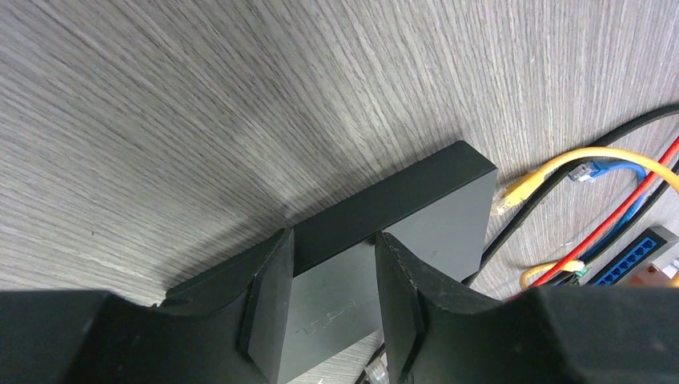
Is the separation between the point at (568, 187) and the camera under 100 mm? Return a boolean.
false
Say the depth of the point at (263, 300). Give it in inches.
3 in
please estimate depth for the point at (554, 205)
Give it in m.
0.29 m
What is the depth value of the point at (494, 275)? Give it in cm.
33 cm
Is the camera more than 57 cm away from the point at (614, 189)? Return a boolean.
false
